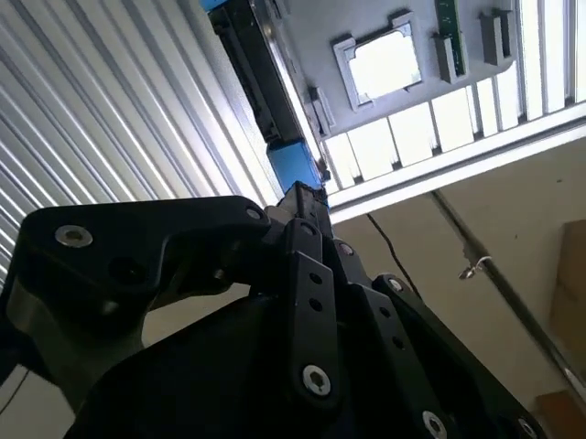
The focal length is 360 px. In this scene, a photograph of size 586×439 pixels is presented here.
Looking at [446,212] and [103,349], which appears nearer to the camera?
[103,349]

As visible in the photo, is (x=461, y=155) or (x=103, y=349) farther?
(x=461, y=155)

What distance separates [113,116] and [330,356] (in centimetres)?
33.3

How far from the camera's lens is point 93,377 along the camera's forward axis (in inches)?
2.39

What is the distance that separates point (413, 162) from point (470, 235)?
0.283m

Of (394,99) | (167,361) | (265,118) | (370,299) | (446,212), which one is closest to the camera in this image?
(167,361)

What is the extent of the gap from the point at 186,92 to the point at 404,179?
0.225 meters

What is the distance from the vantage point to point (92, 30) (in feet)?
0.948

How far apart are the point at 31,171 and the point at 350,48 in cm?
32.6

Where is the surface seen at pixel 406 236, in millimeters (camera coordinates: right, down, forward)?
(417, 51, 1337)

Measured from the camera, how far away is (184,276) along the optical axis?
94mm

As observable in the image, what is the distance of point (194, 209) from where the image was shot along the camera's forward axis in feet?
0.312

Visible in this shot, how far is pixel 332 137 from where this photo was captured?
1.115ft

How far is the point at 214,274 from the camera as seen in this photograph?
10.1 centimetres

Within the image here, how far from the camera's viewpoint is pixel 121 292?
2.51 inches

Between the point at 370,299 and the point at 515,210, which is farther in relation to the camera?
the point at 515,210

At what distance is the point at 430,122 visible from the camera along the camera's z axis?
333mm

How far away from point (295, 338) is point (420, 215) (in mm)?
1299

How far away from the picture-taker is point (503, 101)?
321 mm

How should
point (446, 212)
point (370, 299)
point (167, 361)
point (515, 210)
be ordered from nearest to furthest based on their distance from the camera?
point (167, 361) → point (370, 299) → point (446, 212) → point (515, 210)

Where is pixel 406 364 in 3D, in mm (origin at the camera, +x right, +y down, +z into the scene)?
(24, 29, 74)

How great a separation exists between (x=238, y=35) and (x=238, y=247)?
104 mm

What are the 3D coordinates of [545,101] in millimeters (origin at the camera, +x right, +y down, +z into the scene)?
(227, -109, 323)
